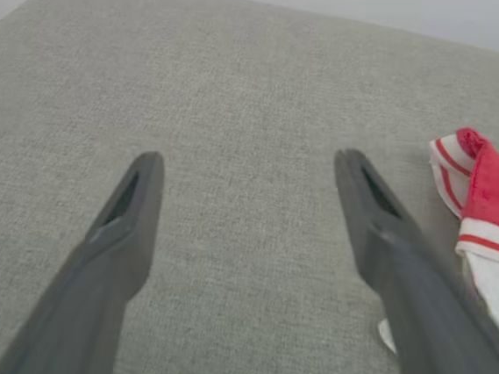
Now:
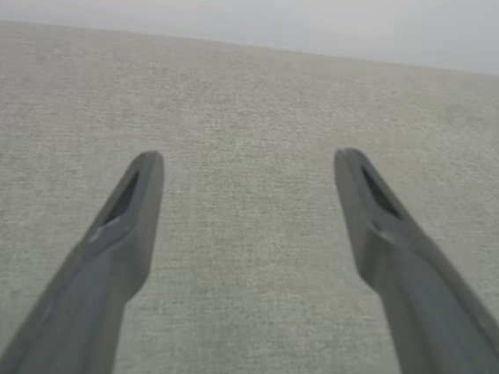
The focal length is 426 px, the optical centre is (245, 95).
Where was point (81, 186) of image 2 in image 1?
[350, 129]
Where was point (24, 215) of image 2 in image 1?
[316, 141]
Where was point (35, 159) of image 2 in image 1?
[313, 105]
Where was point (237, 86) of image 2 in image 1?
[456, 73]
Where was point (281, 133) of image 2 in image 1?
out of view
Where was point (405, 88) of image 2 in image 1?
out of view
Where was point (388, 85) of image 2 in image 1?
out of view
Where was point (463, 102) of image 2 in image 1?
out of view
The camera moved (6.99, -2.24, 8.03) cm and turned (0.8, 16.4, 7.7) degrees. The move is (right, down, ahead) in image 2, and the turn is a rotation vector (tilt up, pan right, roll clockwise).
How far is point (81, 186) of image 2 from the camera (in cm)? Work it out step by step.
Match in image 1: (350, 129)
Lens distortion: small
Without the rotation = (350, 129) rotated by (-0.8, -16.4, -7.7) degrees = (230, 128)
Shift in x = 230 − 81 = 149 px
Pixels from centre = 230 − 245 = -15 px
Depth = (focal length × move right − pixels from centre × move ahead) ÷ shift = (426 × 6.99 − (-15) × 8.03) ÷ 149 = (2977.74 − (-120.45)) ÷ 149 = 3098.19 ÷ 149 = 20.8 cm
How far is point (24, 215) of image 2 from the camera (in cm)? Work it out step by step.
Match in image 1: (316, 141)
Lens distortion: small
Without the rotation = (316, 141) rotated by (-0.8, -16.4, -7.7) degrees = (199, 145)
Shift in x = 199 − 24 = 175 px
Pixels from centre = 199 − 245 = -46 px
Depth = (focal length × move right − pixels from centre × move ahead) ÷ shift = (426 × 6.99 − (-46) × 8.03) ÷ 175 = (2977.74 − (-369.38)) ÷ 175 = 3347.12 ÷ 175 = 19.1 cm
